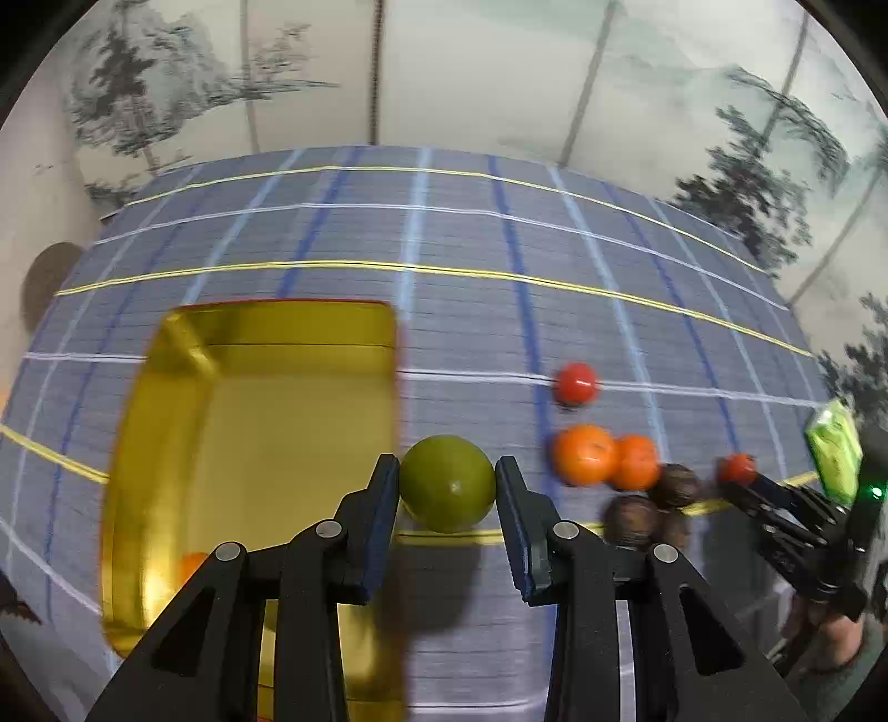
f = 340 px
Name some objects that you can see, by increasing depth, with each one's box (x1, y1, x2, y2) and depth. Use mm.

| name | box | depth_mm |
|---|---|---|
| orange fruit | [552, 424, 618, 485] | 186 |
| orange fruit | [612, 434, 659, 491] | 188 |
| gold rectangular tray | [101, 300, 401, 720] | 198 |

